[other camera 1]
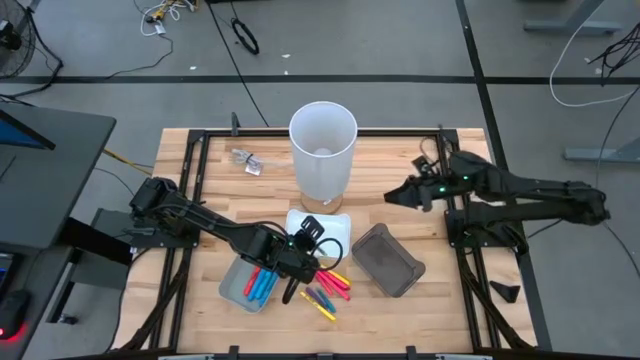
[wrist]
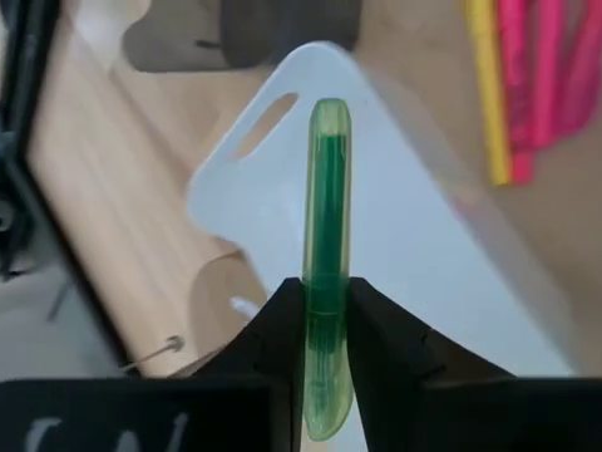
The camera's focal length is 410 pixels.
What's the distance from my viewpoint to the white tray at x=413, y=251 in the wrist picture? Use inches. 9.9
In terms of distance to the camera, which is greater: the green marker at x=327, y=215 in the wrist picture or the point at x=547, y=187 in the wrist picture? point at x=547, y=187 in the wrist picture
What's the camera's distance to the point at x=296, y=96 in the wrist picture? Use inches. 8.4
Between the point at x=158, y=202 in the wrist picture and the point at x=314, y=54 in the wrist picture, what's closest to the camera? point at x=314, y=54 in the wrist picture
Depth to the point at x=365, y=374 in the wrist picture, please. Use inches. 3.4
